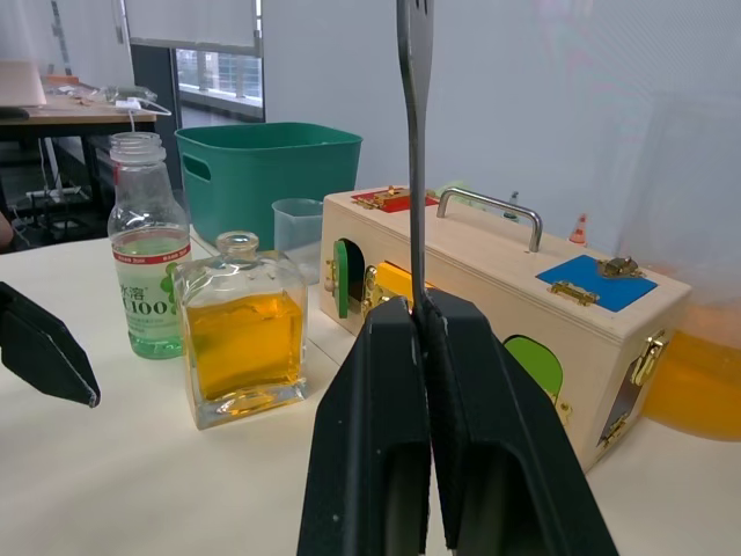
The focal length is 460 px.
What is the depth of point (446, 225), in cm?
41.1
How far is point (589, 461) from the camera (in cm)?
32.2
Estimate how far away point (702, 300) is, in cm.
33.5
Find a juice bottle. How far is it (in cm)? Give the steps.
Location: (149, 260)
Edge pixels: (129, 137), (173, 357)
Size in pixels = √((173 − 129)² + (357 − 137)²) = 224 px
Physical size ≈ 19.2 cm
Depth = focal length × physical size / size in pixels = 460 × 19.2 / 224 = 39.4 cm
